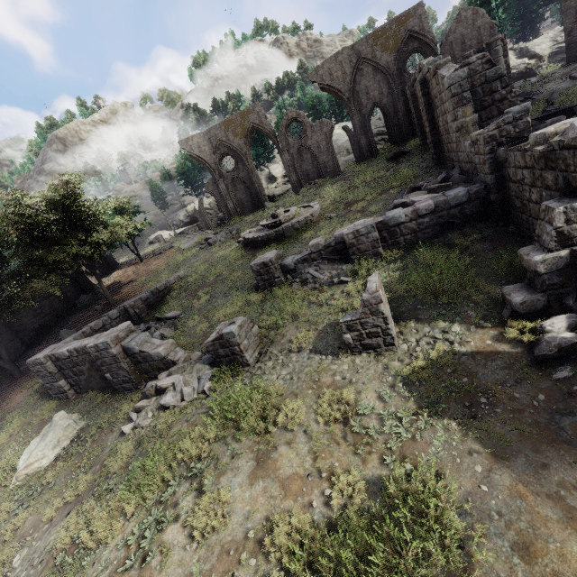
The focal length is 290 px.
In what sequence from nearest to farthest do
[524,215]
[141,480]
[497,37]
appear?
[141,480] → [524,215] → [497,37]

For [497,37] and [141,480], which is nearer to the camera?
[141,480]

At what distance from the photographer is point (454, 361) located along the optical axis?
6.98 meters

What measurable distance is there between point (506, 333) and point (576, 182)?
3.45 metres

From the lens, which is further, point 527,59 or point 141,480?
point 527,59

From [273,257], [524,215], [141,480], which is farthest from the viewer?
[273,257]

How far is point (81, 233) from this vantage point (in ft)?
69.4

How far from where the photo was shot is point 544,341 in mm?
6180

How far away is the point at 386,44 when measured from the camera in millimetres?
25375

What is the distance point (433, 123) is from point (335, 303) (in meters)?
14.2

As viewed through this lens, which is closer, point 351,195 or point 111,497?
point 111,497

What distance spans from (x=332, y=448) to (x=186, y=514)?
300cm

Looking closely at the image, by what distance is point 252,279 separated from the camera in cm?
1627

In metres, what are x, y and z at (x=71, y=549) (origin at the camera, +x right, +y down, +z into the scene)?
(-4.59, 5.53, 6.11)

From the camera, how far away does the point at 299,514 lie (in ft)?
17.2

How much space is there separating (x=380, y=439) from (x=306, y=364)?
120 inches

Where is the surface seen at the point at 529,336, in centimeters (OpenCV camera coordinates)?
(550, 110, 658)

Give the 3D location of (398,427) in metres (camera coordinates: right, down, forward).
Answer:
(2.35, 2.99, 6.18)

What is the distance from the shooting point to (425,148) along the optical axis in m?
22.0

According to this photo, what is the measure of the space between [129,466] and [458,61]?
92.4ft

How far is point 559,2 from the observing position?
39531 millimetres

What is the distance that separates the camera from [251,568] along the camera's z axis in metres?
4.80

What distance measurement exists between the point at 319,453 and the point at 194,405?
4042 mm
